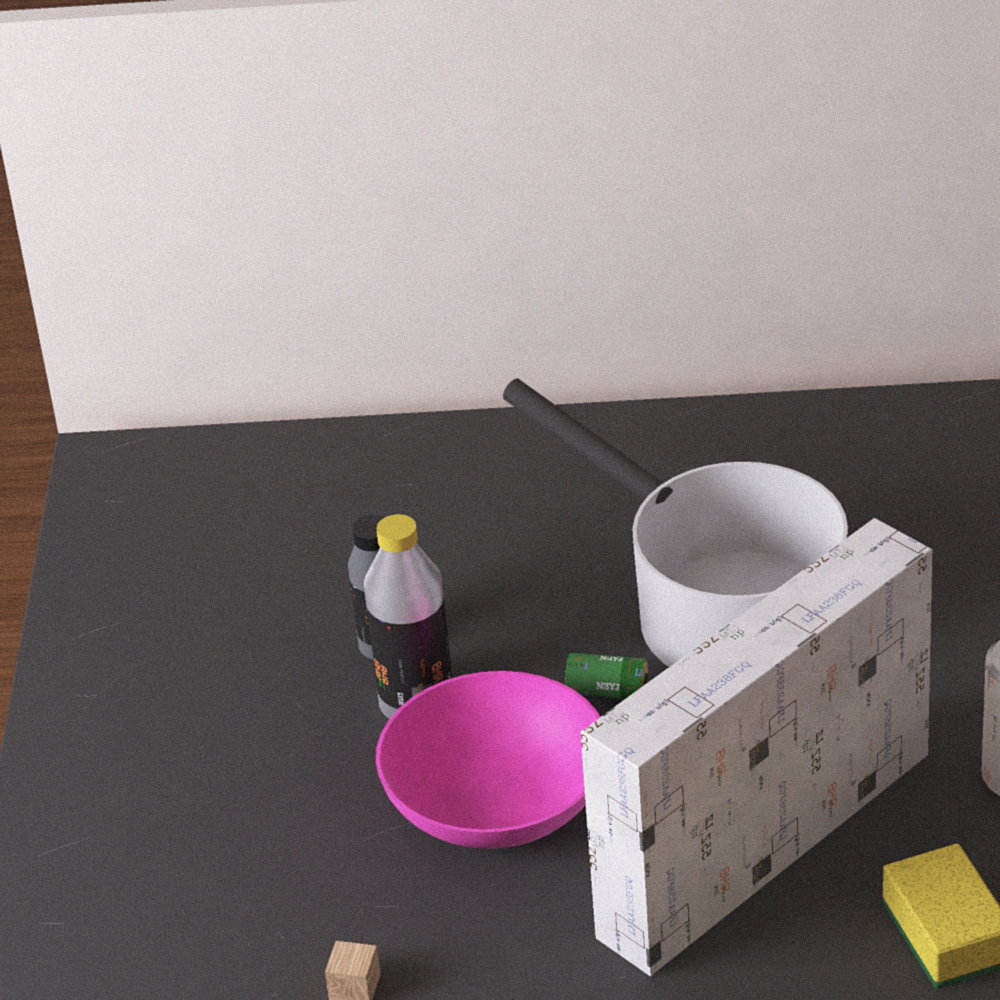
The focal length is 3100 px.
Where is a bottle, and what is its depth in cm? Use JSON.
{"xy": [405, 616], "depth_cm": 237.9}
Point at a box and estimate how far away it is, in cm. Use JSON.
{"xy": [758, 744], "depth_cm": 219.5}
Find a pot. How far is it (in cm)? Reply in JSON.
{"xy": [704, 531], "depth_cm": 256.2}
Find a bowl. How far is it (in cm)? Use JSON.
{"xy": [487, 758], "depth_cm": 240.6}
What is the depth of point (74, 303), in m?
2.757
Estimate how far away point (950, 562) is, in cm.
255.7
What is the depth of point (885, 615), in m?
2.245
